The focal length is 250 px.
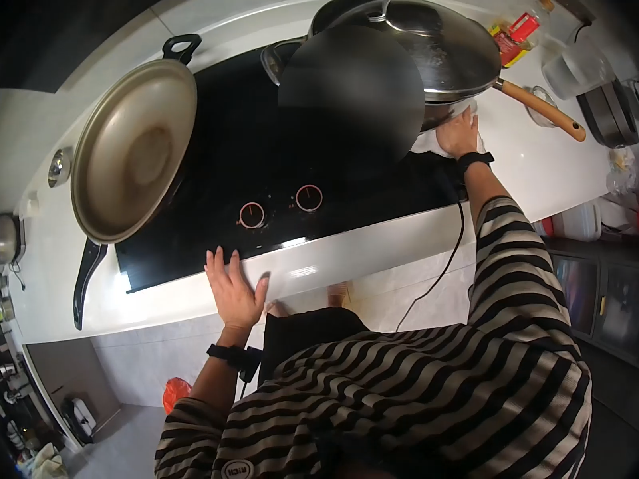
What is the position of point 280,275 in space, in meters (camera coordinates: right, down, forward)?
(-0.069, 0.063, 0.431)

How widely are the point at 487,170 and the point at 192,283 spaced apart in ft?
1.836

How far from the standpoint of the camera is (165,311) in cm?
44.8

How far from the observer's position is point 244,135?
53.1cm

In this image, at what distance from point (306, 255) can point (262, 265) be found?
0.081 metres

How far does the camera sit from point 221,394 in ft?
0.969

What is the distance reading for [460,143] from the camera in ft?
1.185

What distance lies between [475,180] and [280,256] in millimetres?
348

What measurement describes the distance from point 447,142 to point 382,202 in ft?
0.651

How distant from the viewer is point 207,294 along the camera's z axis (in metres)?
0.436

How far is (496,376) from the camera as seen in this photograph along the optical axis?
5.45 inches

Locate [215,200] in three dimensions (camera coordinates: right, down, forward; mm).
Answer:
(-250, -95, 549)

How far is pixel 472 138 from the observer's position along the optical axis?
0.383m

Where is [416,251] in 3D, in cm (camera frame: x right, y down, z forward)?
(17.6, 2.1, 42.1)

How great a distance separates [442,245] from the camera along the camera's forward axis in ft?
1.386

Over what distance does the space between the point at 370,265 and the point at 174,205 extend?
461 millimetres

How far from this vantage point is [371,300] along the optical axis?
1203 millimetres

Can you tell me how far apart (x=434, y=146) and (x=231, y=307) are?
1.540ft
